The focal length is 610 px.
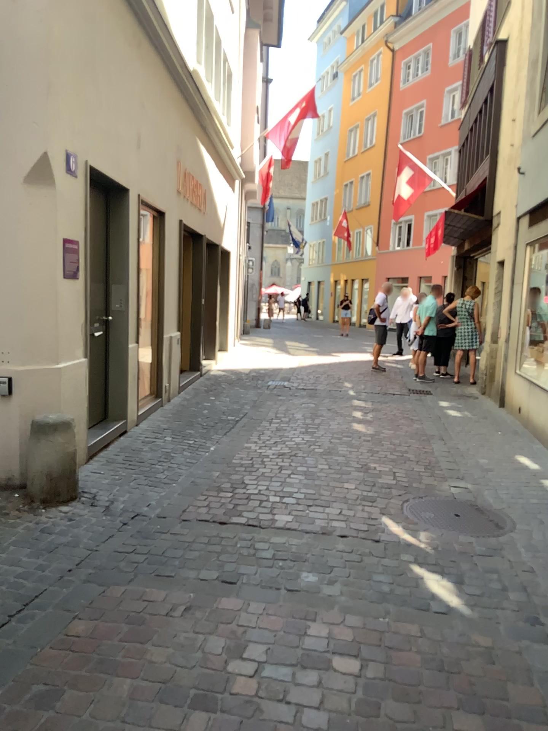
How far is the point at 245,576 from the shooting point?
302 cm

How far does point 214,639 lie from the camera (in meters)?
2.44

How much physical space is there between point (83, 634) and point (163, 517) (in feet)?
4.42

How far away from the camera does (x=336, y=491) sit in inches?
175

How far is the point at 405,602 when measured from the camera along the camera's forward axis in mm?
2855

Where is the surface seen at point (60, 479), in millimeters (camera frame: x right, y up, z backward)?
(-1402, -758, -3941)

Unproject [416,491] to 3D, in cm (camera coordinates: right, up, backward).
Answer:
(107, -97, -459)

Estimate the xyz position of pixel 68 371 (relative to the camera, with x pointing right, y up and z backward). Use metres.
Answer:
(-1.49, -0.06, -4.36)

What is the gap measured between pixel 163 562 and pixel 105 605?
492 mm

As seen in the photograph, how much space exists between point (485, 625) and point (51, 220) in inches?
140

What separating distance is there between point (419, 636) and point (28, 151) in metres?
3.65

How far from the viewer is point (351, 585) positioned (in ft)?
9.82

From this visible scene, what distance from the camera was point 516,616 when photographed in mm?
2805

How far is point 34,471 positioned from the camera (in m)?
3.89

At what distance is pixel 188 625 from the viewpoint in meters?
2.54

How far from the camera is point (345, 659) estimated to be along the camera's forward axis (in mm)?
2352

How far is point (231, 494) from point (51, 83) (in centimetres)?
298
